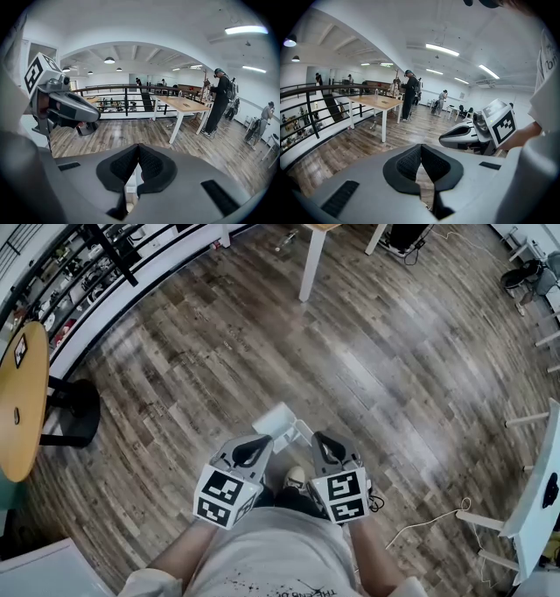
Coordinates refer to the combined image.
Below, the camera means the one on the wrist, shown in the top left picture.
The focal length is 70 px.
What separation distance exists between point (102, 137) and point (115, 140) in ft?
1.020

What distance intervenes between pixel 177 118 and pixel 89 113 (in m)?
2.520

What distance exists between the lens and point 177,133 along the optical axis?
4.833 feet

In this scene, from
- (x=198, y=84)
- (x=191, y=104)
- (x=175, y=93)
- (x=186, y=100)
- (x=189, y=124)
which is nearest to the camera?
(x=191, y=104)

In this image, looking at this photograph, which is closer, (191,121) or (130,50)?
(191,121)

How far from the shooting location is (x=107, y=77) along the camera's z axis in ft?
18.396

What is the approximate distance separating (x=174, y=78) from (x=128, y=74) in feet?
16.098

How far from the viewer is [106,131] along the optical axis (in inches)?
58.17

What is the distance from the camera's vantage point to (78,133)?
125.3 centimetres

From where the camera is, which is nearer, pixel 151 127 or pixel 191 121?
pixel 151 127

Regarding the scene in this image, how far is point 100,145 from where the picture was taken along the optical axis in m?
1.079

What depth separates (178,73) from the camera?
5825mm

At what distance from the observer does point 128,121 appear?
190.1cm

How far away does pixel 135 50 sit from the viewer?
370.4 cm

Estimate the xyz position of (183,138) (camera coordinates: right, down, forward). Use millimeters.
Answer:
(1023, 640, 1300)

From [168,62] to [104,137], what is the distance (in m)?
7.152

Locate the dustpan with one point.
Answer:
(132, 181)

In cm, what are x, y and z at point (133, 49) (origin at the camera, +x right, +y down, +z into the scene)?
(-38.6, -425.5, 368.0)
